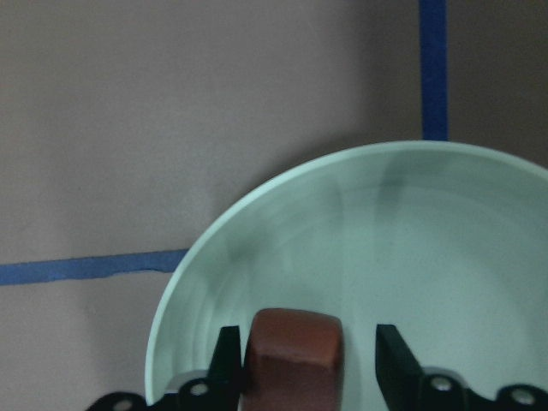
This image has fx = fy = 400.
When the pale green plate near column 427, row 223 and the reddish-brown bun near column 295, row 355 are compared by distance to the camera, the closer is the reddish-brown bun.
From the pale green plate near column 427, row 223 to the reddish-brown bun near column 295, row 355 it is 74mm.
The camera sees the surface at column 67, row 146 at a depth of 164mm.
The surface at column 71, row 225 sits 172mm from the camera.
The straight-line distance between the surface at column 67, row 146 and the surface at column 280, row 280 is 104mm.
The 3D distance between the surface at column 71, row 225 and the surface at column 307, row 51 comes to 123mm.
